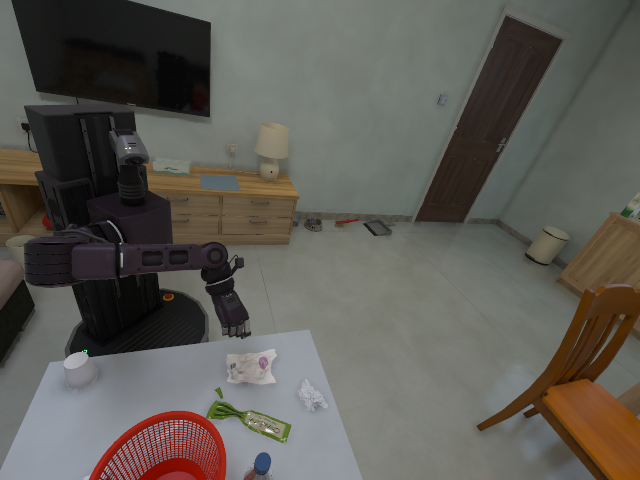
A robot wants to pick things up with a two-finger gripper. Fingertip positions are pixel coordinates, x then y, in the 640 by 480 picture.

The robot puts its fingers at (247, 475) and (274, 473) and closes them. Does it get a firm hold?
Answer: Yes

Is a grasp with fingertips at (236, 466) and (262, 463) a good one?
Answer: No

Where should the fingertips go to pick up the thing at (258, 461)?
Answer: [[248, 465], [273, 471]]

